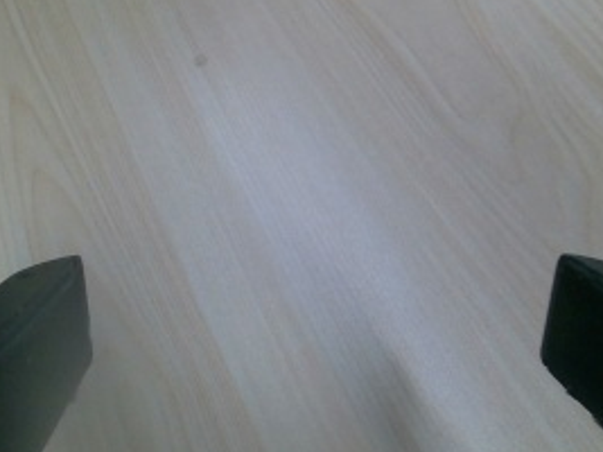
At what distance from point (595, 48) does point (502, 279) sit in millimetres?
110

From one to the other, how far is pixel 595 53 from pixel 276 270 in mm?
158

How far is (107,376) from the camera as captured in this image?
162 mm

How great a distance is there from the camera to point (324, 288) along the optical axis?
0.174 metres

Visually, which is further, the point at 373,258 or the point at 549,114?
the point at 549,114

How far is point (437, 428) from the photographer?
0.514ft

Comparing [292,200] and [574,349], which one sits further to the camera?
[292,200]

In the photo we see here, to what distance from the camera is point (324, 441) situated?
0.155 metres

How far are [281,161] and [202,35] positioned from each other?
0.073 meters

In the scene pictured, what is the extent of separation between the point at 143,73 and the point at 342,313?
131mm

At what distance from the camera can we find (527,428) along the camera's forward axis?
6.17 inches

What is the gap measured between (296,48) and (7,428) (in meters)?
0.185

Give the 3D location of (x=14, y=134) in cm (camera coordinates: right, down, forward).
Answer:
(-11.9, -3.8, 19.7)

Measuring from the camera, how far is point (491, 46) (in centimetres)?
21.2

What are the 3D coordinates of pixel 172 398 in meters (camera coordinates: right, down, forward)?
(-0.043, 0.058, 0.159)

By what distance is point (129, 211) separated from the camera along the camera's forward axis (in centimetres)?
18.4

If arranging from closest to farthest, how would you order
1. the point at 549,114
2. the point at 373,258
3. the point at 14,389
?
the point at 14,389
the point at 373,258
the point at 549,114

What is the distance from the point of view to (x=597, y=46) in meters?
0.211

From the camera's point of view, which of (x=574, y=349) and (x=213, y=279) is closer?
(x=574, y=349)

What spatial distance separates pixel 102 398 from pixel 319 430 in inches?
2.88

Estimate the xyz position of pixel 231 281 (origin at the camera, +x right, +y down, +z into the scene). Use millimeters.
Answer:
(-25, 20, 174)

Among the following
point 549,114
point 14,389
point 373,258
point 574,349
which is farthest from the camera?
point 549,114

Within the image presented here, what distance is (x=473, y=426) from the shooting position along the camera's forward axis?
0.157 m
